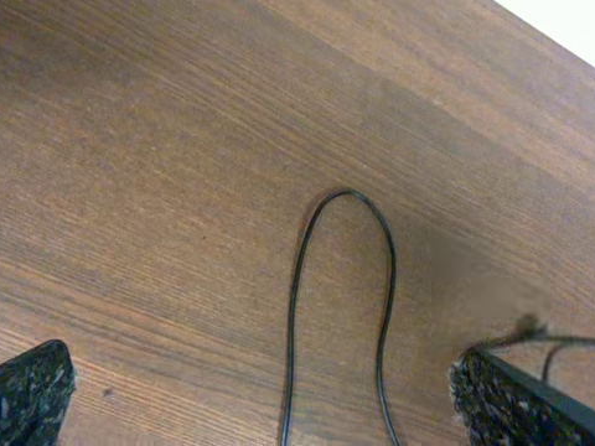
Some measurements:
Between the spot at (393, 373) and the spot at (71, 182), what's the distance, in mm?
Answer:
249 mm
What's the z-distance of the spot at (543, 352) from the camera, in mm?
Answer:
336 mm
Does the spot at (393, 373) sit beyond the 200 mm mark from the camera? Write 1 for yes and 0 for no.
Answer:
1
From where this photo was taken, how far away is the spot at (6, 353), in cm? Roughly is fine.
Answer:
21 cm
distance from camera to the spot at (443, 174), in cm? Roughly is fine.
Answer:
34 cm
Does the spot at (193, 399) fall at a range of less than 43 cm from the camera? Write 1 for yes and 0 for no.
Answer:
1
